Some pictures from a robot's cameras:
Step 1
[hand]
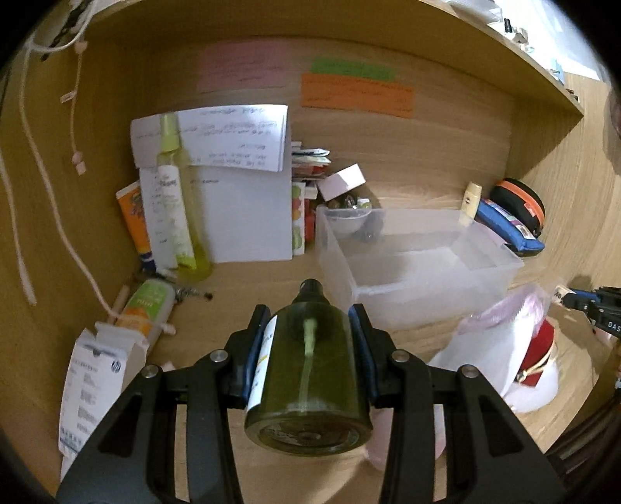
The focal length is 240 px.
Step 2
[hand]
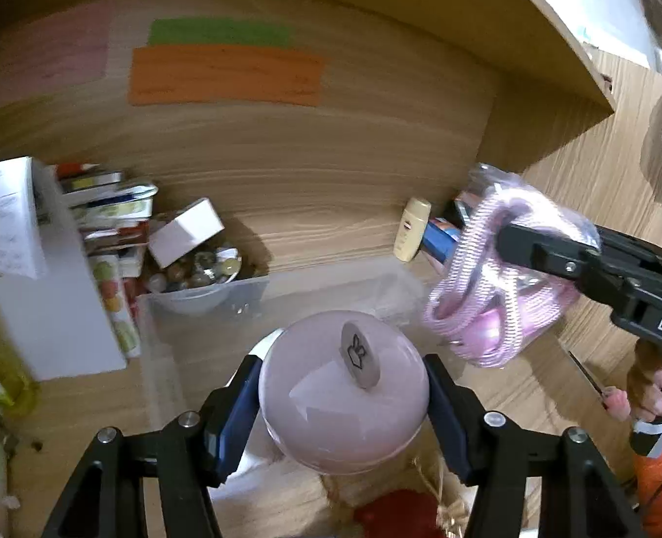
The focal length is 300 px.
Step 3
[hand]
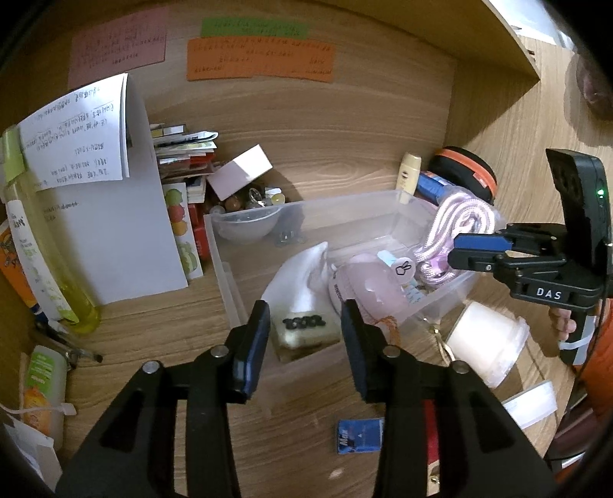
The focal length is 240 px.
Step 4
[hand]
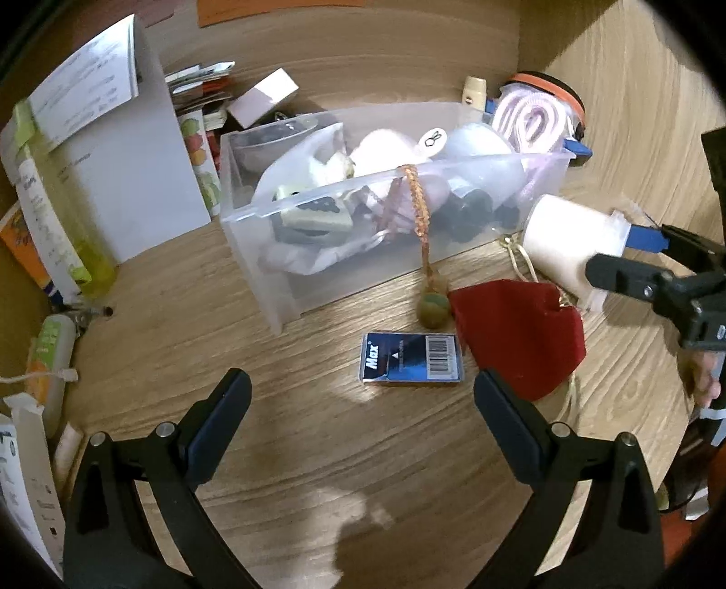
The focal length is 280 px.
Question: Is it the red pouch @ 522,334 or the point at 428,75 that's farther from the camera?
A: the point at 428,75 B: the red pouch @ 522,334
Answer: A

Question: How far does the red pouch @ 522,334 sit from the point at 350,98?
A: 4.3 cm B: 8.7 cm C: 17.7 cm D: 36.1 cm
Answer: D

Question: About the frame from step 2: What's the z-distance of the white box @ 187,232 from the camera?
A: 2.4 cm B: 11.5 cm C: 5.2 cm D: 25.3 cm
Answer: D

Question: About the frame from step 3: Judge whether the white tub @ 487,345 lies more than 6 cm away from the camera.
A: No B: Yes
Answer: B

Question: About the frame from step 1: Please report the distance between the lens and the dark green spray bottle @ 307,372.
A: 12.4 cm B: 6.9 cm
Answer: B

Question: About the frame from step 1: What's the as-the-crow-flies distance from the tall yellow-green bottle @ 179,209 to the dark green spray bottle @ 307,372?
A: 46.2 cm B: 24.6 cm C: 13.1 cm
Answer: B

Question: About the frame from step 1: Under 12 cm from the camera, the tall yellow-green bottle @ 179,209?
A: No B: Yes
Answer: A

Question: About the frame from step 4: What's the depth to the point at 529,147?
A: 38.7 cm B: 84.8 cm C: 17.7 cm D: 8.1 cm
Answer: C

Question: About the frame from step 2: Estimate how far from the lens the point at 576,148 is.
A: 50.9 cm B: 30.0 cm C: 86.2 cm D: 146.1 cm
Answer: B

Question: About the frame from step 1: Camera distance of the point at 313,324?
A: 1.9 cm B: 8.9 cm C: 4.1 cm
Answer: B

